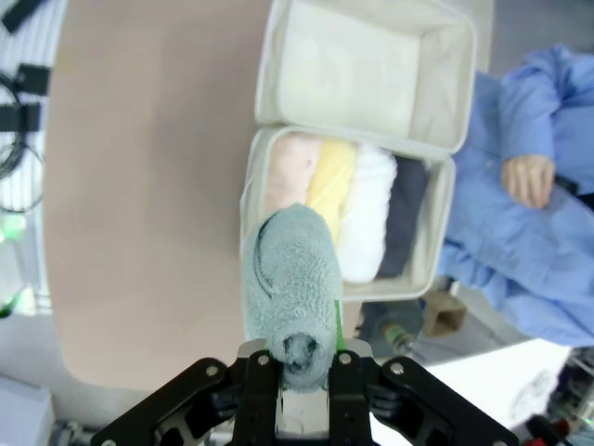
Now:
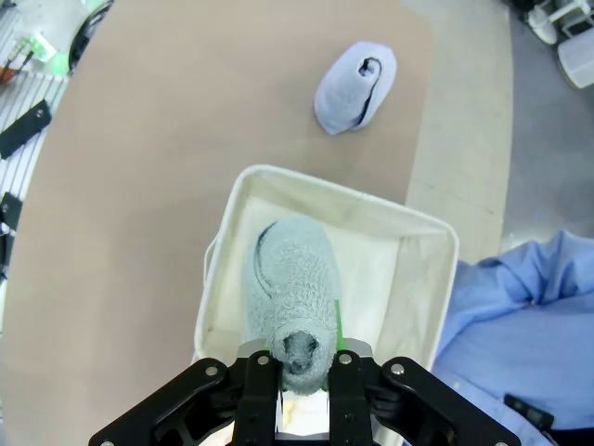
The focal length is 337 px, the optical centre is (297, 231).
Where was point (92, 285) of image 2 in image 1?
[142, 103]
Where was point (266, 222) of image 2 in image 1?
[306, 22]
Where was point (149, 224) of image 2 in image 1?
[196, 34]
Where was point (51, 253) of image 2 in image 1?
[93, 85]
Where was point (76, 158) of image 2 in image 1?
out of view
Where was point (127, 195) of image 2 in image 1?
[170, 14]
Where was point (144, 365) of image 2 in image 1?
[202, 169]
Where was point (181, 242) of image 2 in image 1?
[229, 46]
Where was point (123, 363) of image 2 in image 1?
[181, 173]
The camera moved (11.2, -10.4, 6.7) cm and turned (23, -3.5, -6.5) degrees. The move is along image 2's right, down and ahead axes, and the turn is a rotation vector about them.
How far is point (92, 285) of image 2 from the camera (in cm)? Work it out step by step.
Match in image 1: (142, 103)
Lens distortion: too large to triangulate
Depth by eye ≈ 42.7 cm
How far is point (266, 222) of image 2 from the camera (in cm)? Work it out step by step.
Match in image 1: (306, 22)
Lens distortion: too large to triangulate
Depth by eye ≈ 47.3 cm
